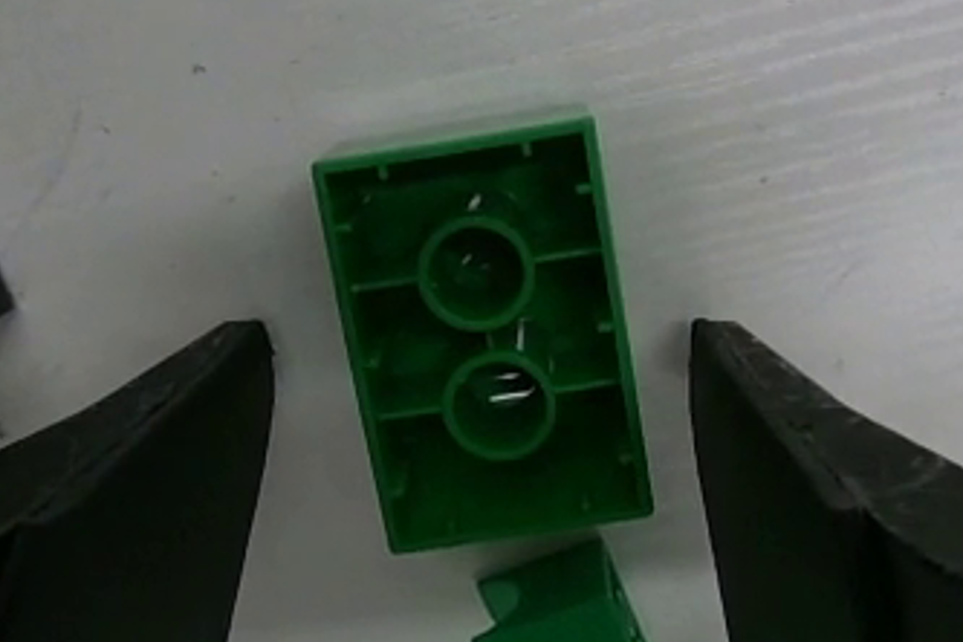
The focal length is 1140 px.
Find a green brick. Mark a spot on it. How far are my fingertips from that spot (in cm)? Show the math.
Where the fingertips would meet: at (472, 344), depth ≈ 14.9 cm
Green brick: at (472, 264), depth ≈ 13.2 cm
Forward = object depth − fingertip depth = 13.2 − 14.9 = -1.7 cm
Right of the fingertips ≈ 0.1 cm
Down from the fingertips ≈ -1.1 cm
Straight-line distance = √(forward² + right² + down²) = √((-1.7)² + 0.1² + (-1.1)²) = 2.0 cm
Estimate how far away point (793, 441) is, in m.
0.099
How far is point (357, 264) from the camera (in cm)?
13.0
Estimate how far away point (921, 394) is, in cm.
15.2
